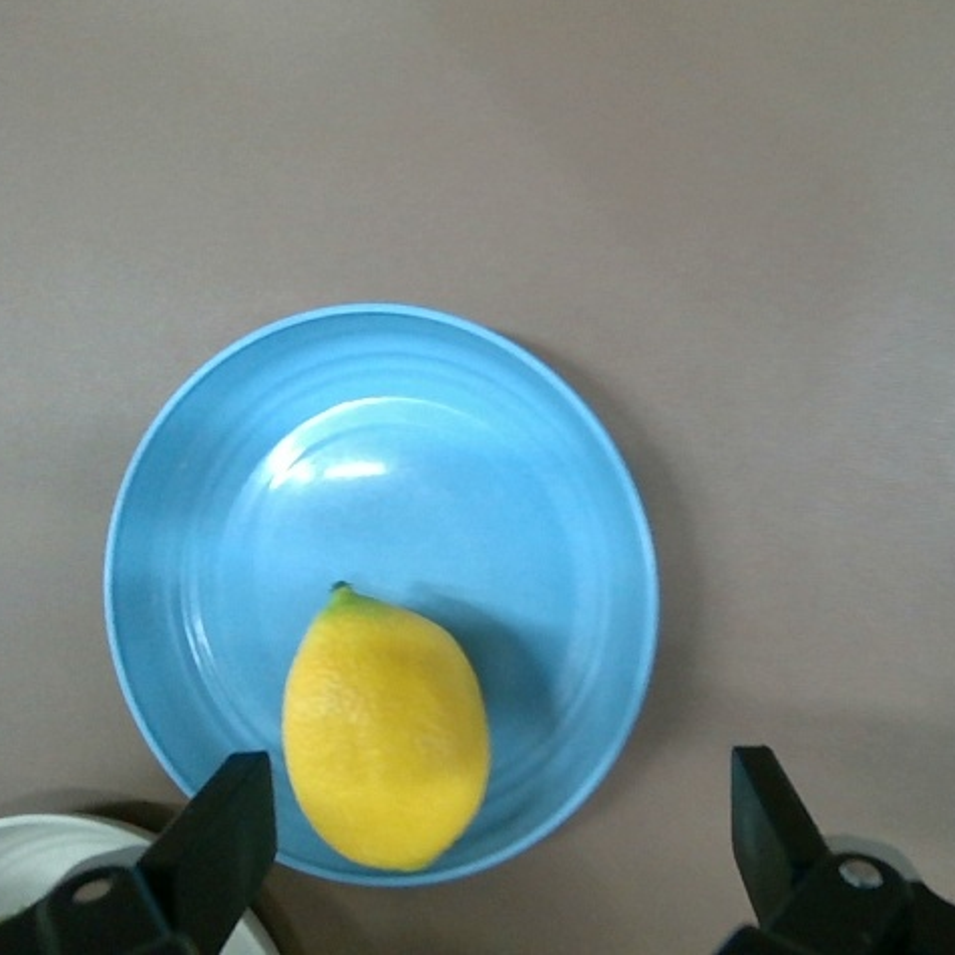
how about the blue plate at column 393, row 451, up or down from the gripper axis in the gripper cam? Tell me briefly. Up from the camera's view.
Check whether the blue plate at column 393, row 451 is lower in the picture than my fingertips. No.
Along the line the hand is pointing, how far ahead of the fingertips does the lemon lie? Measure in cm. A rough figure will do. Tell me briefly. Something like 5 centimeters.
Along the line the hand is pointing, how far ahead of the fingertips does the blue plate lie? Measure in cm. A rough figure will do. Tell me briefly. Roughly 12 centimeters.
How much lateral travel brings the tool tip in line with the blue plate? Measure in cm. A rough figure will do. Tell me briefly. 5 centimeters to the left, roughly.
